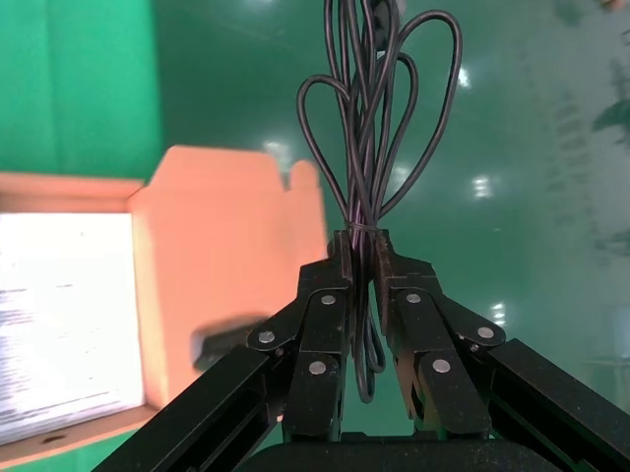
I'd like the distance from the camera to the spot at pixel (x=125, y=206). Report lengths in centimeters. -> roughly 49.2 centimeters
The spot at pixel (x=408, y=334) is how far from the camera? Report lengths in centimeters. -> roughly 9.8 centimeters
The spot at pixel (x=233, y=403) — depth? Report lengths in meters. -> roughly 0.086 meters
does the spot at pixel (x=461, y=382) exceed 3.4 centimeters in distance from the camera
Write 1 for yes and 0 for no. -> 1
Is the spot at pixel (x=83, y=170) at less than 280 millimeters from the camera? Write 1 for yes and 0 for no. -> 0
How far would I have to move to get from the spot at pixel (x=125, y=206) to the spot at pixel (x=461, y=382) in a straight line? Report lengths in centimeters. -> roughly 47.9 centimeters
